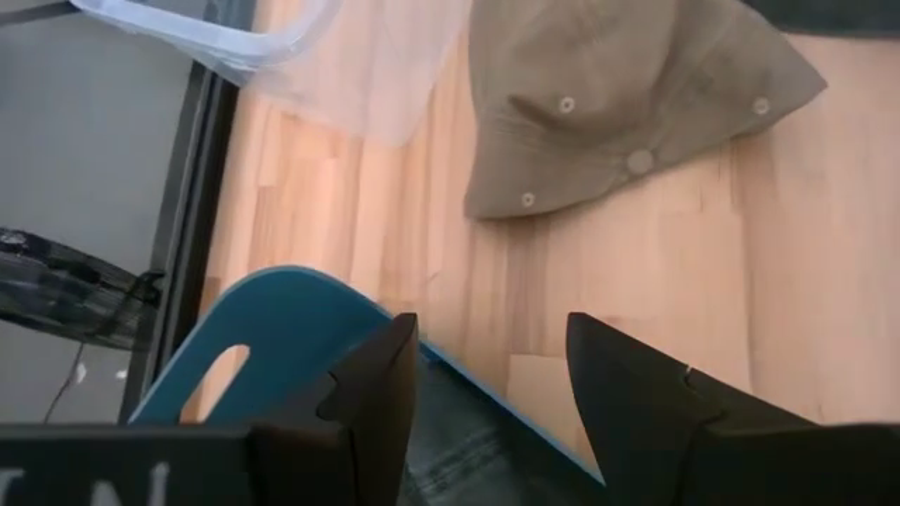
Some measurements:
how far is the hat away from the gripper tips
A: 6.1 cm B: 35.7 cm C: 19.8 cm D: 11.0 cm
C
